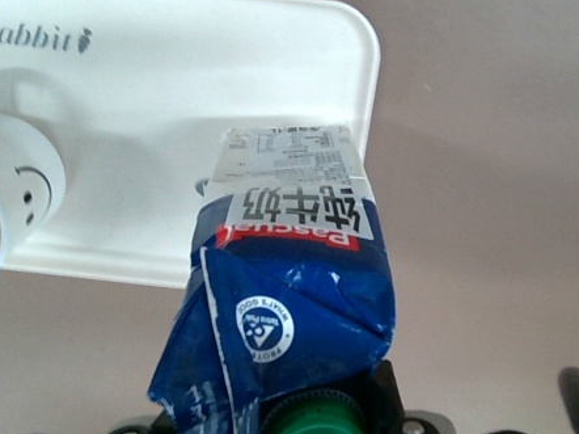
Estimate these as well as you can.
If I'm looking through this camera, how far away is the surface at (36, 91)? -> 351 mm
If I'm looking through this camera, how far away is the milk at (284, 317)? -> 136 mm
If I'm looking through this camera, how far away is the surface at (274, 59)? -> 331 mm
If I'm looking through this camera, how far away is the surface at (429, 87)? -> 337 mm
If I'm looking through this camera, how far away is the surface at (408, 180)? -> 366 mm
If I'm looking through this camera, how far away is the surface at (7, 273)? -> 418 mm
